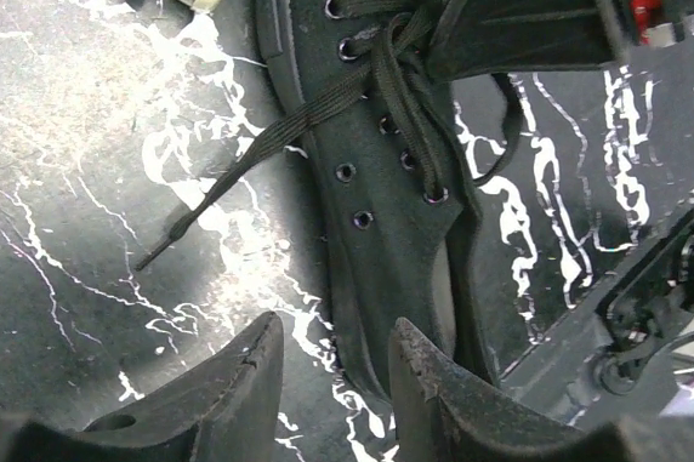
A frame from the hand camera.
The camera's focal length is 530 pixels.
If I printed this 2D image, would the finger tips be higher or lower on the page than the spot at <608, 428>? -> Higher
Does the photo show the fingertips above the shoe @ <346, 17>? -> No
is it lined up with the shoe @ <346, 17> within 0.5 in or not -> No
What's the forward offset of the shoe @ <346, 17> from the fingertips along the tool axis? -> Approximately 0.120 m
